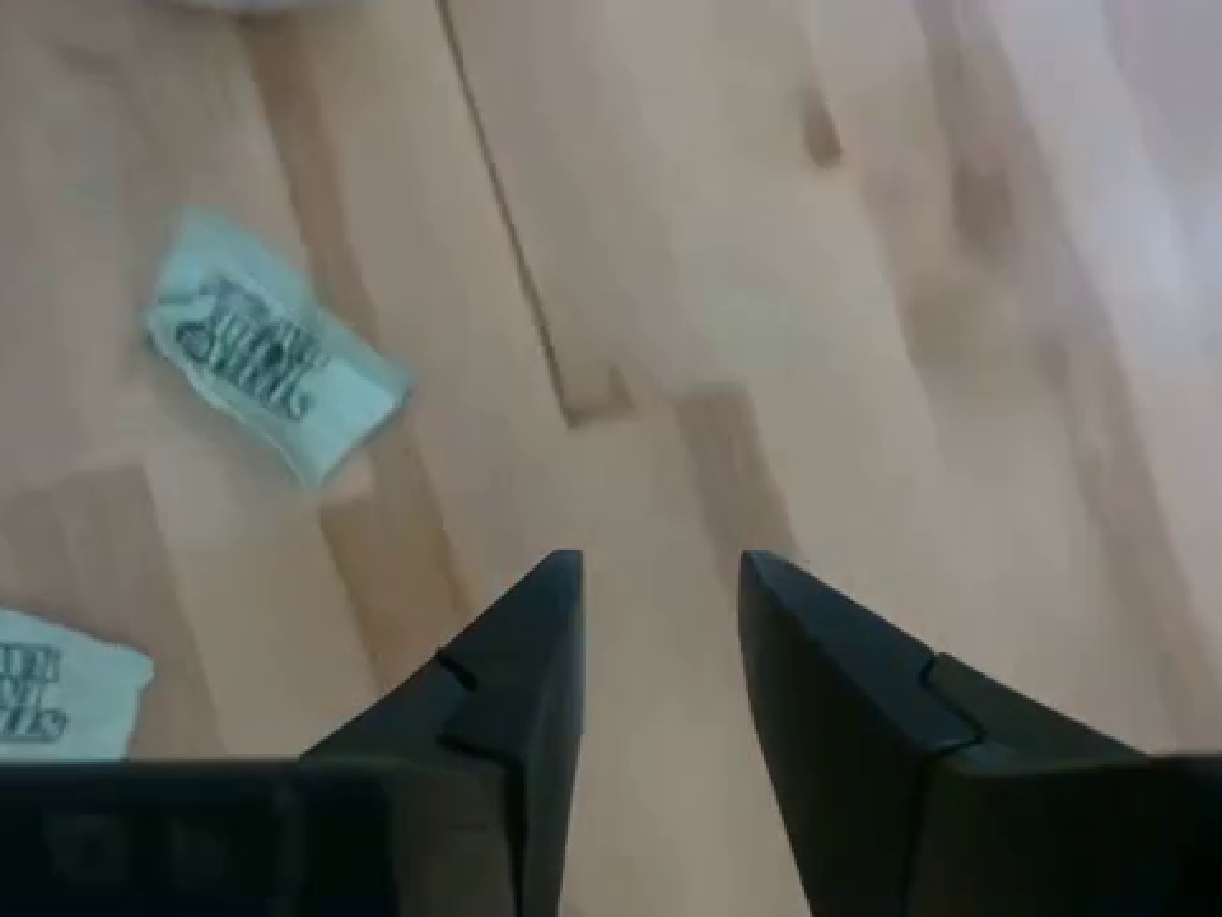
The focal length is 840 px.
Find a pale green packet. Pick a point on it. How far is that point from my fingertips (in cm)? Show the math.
Where the fingertips would meet: pixel (681, 596), depth ≈ 10.9 cm
Pale green packet: pixel (276, 365), depth ≈ 17.3 cm
Forward = object depth - fingertip depth = 17.3 - 10.9 = 6.4 cm
Right of the fingertips ≈ -7.8 cm
Down from the fingertips ≈ -3.7 cm
Straight-line distance = sqrt(forward^2 + right^2 + down^2) = sqrt(6.4^2 + (-7.8)^2 + (-3.7)^2) = 10.7 cm
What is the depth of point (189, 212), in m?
0.177
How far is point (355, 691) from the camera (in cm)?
17.4
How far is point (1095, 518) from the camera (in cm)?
20.9
